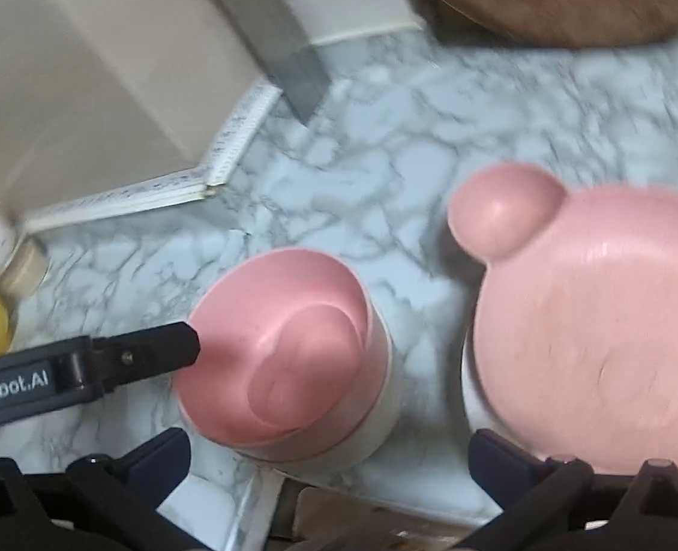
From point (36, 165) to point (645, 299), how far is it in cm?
58.9

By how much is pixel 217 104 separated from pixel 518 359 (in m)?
0.34

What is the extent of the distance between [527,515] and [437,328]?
0.22m

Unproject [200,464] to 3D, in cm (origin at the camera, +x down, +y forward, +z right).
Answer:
(13.2, 28.6, -9.9)

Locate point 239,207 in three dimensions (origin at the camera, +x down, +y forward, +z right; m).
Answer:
(-0.063, 0.402, -0.091)

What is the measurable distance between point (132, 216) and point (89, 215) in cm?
7.9

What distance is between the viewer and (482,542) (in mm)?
58

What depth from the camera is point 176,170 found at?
0.38m

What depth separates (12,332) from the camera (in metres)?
0.53

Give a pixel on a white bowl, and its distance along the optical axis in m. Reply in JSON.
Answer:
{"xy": [372, 418], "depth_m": 0.216}

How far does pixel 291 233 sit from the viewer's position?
1.269 feet

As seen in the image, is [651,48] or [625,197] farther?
[651,48]

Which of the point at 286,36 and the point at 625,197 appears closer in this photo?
the point at 625,197

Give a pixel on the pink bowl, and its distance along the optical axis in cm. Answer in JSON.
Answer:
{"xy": [282, 352], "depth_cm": 26.3}

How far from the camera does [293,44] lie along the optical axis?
45.1 centimetres

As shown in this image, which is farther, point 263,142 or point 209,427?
point 263,142

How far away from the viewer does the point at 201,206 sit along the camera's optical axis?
39.4 cm

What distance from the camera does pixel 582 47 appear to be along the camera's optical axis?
38.9 cm

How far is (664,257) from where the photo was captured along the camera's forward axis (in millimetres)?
208
